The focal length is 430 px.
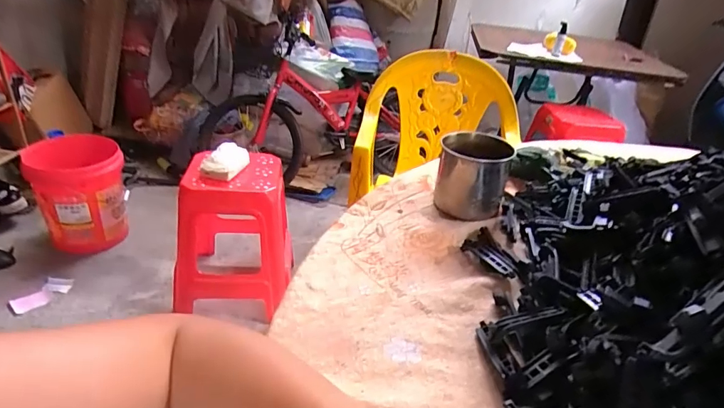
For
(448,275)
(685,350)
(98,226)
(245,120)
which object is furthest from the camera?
(245,120)

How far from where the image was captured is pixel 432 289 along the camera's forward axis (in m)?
0.450

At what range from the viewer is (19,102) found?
146.7cm

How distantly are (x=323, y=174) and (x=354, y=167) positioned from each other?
1.021 m

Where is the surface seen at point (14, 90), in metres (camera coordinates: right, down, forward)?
(-1.147, -0.376, 1.431)

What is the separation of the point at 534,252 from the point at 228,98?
5.616ft

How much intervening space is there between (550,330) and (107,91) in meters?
1.921

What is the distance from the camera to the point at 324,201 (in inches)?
82.91

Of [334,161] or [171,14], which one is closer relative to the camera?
[171,14]

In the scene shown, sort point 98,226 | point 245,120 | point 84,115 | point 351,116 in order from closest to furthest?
1. point 98,226
2. point 84,115
3. point 245,120
4. point 351,116

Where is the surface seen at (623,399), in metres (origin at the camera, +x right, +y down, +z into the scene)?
(0.177, 0.133, 0.294)

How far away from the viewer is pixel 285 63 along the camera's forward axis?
1.889 meters

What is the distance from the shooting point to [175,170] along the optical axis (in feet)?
6.621

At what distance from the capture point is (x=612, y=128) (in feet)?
6.059

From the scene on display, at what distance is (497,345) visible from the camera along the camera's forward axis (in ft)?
1.217

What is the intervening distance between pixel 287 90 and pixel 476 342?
6.149ft

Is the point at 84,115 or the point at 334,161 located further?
the point at 334,161

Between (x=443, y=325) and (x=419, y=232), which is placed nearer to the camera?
(x=443, y=325)

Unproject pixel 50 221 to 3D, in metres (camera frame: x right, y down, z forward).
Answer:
(-1.027, 0.059, 1.424)

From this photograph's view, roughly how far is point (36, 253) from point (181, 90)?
83.2 cm

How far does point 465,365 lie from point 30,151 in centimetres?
156.4

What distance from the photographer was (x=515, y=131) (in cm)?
150.4

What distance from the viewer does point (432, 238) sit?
0.520 metres
